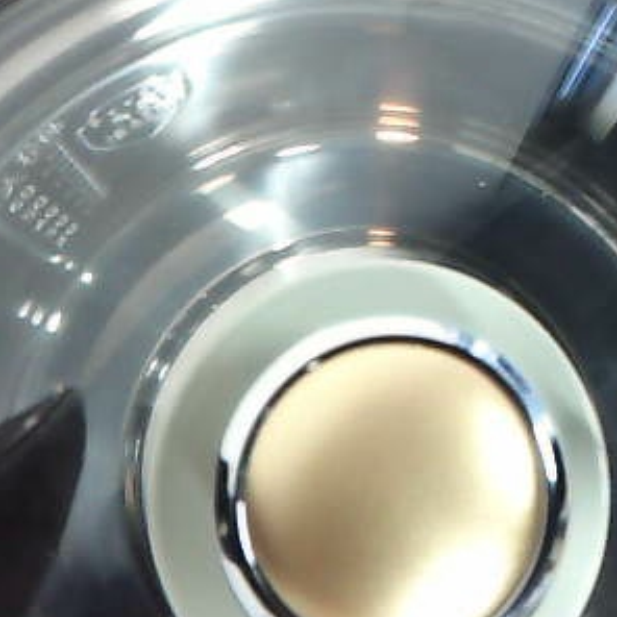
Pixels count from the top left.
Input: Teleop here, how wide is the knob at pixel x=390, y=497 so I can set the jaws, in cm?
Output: 4.2 centimeters
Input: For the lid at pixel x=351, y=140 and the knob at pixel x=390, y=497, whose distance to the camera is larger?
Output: the lid
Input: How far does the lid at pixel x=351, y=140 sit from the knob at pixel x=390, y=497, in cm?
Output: 10.7 centimeters
